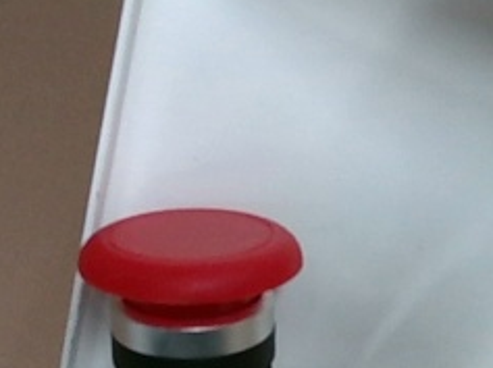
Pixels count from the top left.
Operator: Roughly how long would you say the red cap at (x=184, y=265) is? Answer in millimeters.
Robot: 38 millimeters.
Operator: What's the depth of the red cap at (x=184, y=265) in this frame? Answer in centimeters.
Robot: 13.2 centimeters.
